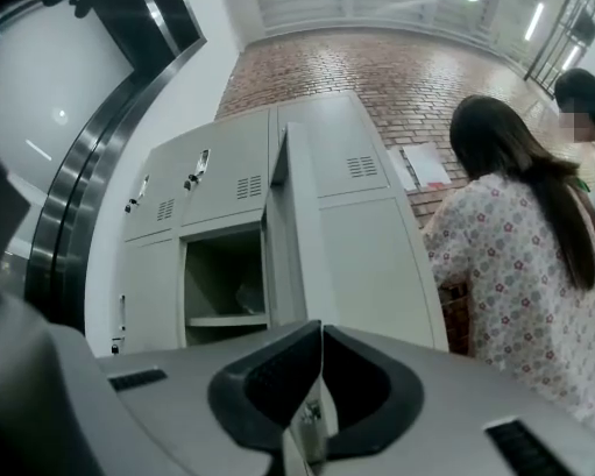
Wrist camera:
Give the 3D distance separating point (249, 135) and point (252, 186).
0.208 m
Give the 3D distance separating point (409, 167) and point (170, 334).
1.199 m
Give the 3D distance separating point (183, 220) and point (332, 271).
0.411 m
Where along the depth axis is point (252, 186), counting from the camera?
0.431 m
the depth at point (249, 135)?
0.503 m
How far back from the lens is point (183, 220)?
0.446 m
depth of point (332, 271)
0.330 m
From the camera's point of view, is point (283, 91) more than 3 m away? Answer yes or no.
no
